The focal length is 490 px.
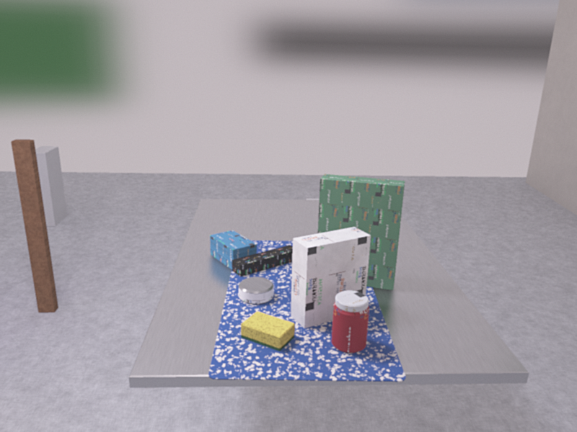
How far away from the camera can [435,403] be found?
2.082 meters

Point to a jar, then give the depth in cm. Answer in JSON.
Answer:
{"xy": [350, 321], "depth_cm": 96.6}

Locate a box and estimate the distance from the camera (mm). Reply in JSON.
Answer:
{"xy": [327, 272], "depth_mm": 1062}

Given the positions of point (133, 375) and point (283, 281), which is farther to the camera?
point (283, 281)

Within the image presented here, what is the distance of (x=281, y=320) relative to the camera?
41.00 inches

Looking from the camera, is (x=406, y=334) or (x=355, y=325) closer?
(x=355, y=325)

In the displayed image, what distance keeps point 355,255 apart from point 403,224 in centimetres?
70.4

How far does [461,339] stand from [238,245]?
0.615 m

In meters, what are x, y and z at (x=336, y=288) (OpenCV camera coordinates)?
(0.106, 0.160, 1.089)

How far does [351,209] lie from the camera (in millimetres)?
1220

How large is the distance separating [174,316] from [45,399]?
1.307 meters

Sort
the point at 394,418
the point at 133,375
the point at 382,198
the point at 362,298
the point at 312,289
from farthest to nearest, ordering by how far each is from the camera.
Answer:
the point at 394,418
the point at 382,198
the point at 312,289
the point at 362,298
the point at 133,375

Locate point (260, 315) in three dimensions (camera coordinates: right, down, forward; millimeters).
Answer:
(-60, 213, 1062)

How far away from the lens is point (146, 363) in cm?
95.2

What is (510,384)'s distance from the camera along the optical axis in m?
2.211

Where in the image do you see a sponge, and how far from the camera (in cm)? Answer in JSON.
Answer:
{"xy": [267, 330], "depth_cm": 100.3}

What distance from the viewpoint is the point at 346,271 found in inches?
42.89

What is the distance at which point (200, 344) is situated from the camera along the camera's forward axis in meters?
1.016

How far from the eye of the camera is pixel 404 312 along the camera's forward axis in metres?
1.161

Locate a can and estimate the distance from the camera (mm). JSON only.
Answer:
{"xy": [256, 290], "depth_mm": 1166}

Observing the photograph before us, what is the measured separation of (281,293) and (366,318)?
0.304 metres
